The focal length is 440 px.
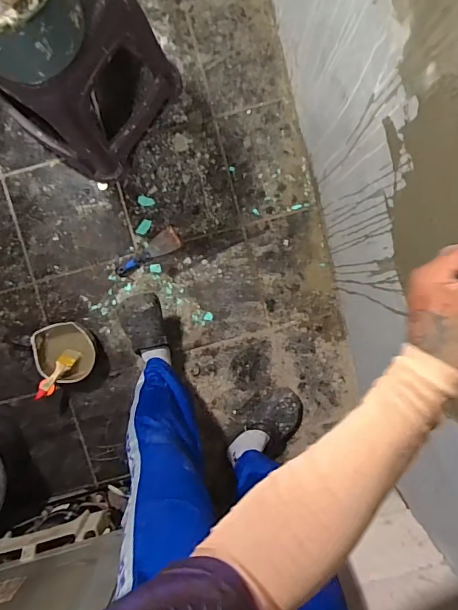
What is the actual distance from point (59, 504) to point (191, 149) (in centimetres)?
104.9

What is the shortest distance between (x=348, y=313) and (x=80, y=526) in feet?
2.84

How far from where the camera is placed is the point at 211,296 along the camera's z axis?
4.074ft

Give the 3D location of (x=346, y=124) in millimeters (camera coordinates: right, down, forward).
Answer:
(223, -343, 836)

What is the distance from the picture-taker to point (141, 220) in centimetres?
122.5

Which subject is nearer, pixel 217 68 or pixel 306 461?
pixel 306 461

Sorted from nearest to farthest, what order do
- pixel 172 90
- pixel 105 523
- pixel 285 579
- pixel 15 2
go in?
pixel 285 579, pixel 15 2, pixel 105 523, pixel 172 90

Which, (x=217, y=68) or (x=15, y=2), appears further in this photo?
(x=217, y=68)

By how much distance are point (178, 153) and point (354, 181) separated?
0.55 m

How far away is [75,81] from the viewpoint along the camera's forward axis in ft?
2.63

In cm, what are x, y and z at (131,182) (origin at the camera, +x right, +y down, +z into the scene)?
(-26.8, -33.6, 120.7)

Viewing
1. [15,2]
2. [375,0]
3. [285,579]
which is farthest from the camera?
[375,0]

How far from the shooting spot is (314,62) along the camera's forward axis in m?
0.94

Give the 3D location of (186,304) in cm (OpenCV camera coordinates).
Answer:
(-12.1, -0.1, 123.7)

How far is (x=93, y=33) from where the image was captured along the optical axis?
2.513ft

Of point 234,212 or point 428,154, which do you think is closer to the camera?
point 428,154

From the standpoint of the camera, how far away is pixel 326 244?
47.50 inches

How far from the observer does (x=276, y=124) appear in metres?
1.21

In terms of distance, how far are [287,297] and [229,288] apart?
166 millimetres

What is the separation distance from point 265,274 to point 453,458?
2.224 ft

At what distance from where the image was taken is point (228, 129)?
1207 millimetres

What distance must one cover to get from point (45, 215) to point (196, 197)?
419mm

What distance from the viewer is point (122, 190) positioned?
1214 millimetres
